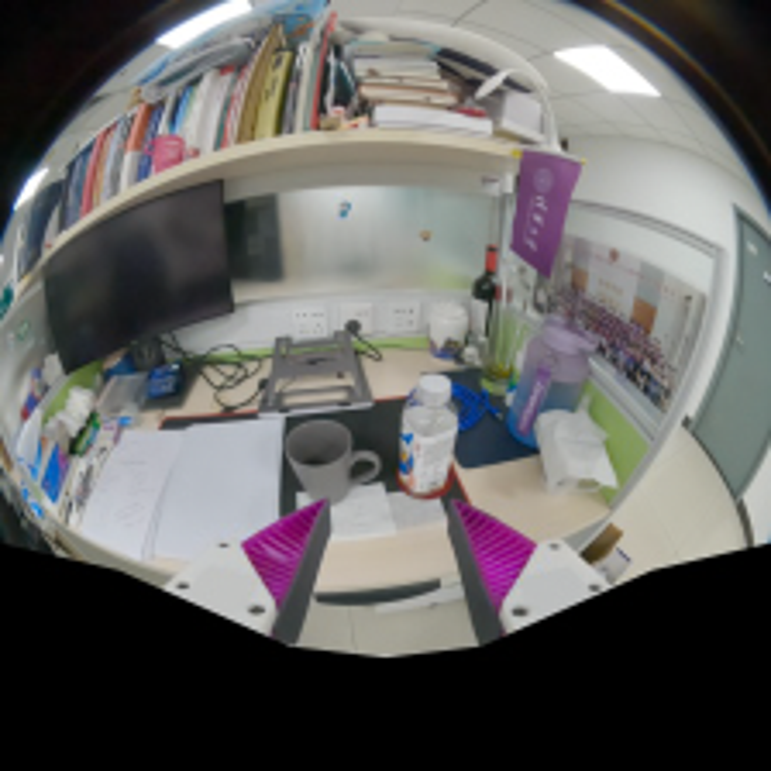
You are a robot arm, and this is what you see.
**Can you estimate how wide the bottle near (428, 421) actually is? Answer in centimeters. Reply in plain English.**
A grasp on the bottle near (428, 421) requires a jaw opening of about 6.6 cm.

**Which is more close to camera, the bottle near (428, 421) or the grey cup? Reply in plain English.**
Of the grey cup and the bottle near (428, 421), the one nearer the lens is the bottle.

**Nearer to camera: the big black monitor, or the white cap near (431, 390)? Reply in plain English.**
Between the big black monitor and the white cap near (431, 390), the one more in the foreground is the white cap.

